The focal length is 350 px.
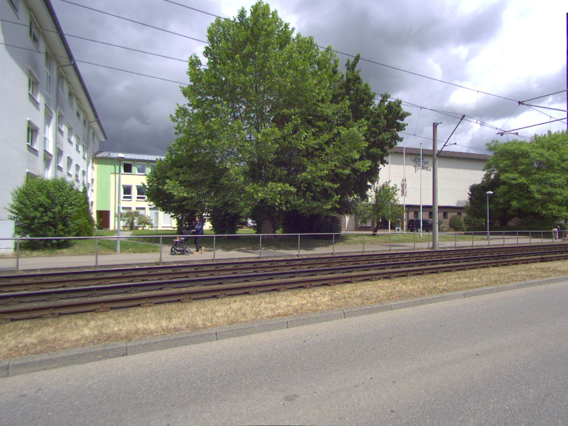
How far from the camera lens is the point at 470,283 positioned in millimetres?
7850

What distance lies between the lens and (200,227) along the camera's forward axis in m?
15.3

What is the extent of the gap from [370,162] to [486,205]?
87.0ft

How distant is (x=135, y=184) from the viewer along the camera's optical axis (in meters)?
45.0

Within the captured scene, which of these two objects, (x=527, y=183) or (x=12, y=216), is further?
(x=527, y=183)

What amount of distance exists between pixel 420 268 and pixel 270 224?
37.4 ft

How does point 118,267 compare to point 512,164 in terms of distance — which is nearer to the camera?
point 118,267

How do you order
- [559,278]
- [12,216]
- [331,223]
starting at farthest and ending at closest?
[331,223], [12,216], [559,278]

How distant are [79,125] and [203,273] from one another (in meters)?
31.3

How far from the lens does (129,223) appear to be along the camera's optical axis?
44378mm

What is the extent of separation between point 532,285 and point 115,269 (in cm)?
1090

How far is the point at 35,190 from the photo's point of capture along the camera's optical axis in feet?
45.3

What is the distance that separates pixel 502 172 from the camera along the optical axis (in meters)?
37.9

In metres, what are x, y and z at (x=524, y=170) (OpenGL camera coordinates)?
(25.73, 4.34, -37.75)

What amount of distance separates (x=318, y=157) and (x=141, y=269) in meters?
11.2

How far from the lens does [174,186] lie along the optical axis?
18485 mm

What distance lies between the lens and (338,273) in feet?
30.4

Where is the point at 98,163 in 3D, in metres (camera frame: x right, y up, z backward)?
(-23.02, 5.91, -43.23)

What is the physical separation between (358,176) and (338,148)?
14.1 feet

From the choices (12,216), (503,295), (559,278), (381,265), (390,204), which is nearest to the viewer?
(503,295)

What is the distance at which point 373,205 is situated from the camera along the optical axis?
31.7 meters

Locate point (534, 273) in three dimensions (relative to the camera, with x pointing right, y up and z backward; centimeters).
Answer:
(669, -155, -941)
